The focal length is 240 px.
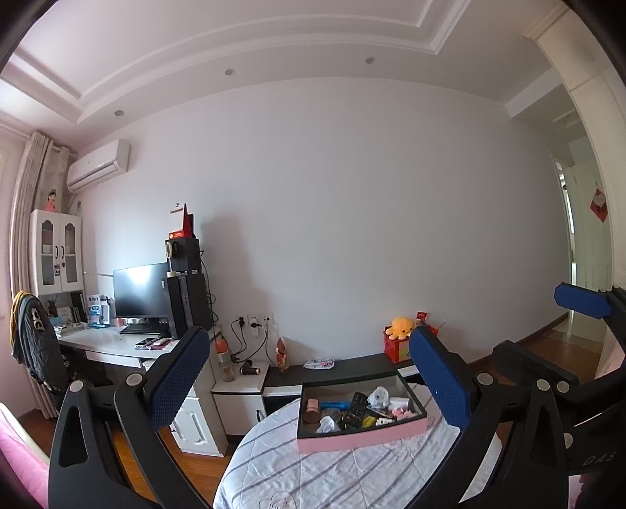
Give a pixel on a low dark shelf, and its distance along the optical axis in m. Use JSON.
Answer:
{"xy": [352, 370], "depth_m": 1.352}

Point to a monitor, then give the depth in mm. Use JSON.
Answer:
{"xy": [141, 289], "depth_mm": 1370}

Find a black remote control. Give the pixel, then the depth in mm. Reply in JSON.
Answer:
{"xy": [357, 408], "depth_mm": 490}

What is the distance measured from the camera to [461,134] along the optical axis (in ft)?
5.278

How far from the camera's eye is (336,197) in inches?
61.83

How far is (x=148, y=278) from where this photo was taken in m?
1.376

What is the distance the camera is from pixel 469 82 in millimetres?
1430

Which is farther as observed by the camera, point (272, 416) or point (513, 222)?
point (513, 222)

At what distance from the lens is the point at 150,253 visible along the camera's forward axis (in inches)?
60.54

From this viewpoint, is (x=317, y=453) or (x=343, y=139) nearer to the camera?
(x=317, y=453)

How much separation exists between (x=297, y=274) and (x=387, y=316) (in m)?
0.681

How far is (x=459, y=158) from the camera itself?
1602mm

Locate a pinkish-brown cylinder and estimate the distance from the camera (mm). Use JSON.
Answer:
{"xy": [311, 411], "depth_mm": 490}

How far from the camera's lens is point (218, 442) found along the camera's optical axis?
3.345 ft

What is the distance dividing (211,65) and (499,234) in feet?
8.759

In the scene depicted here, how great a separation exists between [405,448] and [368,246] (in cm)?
132.0

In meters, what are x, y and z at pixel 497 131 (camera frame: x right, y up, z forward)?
(1.922, 1.276, 1.616)

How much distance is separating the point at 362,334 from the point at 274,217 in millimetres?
982

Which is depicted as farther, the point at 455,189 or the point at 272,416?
the point at 455,189

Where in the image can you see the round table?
(273, 470)

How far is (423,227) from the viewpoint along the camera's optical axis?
1576 mm

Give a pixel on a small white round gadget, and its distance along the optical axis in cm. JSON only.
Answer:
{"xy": [378, 396], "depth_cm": 49.4}

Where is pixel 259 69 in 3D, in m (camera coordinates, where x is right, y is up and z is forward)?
(-0.369, 1.446, 1.407)
